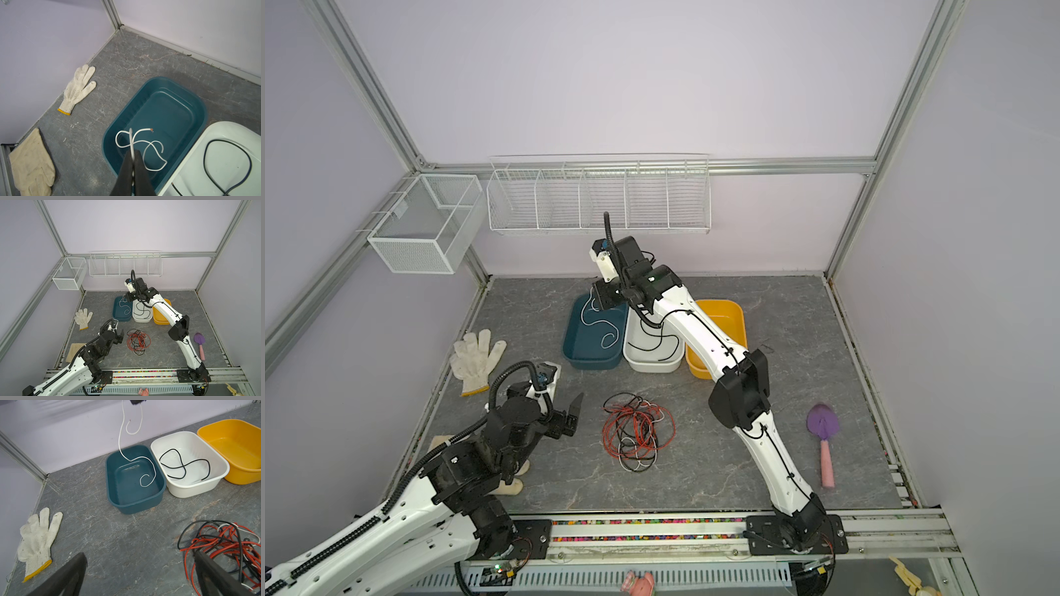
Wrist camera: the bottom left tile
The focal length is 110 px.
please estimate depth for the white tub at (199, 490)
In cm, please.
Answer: 29.4
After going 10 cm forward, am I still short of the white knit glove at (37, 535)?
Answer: yes
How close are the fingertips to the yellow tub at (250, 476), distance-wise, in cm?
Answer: 35.5
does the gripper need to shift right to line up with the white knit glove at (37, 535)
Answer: no
